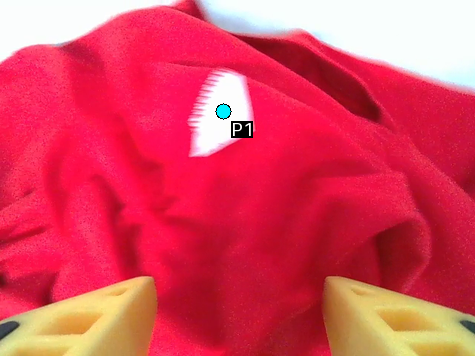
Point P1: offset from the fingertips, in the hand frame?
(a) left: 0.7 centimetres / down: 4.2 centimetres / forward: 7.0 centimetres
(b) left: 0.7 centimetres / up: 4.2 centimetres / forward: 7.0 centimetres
b
